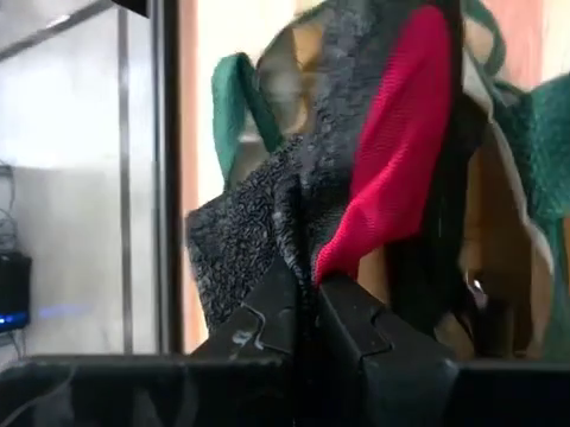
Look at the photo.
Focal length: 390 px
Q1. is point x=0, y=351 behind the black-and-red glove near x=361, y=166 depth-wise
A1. Yep.

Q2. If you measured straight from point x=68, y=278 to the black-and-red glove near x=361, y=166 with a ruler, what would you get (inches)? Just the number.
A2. 93.6

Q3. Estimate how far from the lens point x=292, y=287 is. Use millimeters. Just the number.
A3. 85

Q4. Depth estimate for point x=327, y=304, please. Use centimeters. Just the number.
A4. 7.9

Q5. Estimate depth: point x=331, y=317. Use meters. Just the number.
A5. 0.075

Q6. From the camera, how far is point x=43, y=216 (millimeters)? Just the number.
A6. 2245

